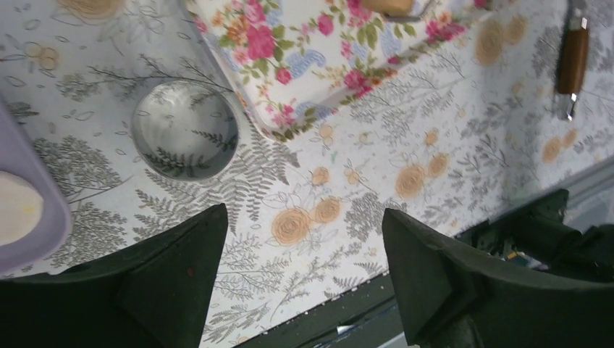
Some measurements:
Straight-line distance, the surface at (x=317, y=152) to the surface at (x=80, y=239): 20.5 centimeters.
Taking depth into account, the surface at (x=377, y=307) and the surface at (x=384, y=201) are 15.0 centimeters apart.
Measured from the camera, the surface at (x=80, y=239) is 23.5 centimeters away.
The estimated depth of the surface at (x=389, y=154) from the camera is 32.8 centimeters.
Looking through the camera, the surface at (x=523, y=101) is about 39.1 centimeters away.
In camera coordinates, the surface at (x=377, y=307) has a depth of 40.2 centimeters.
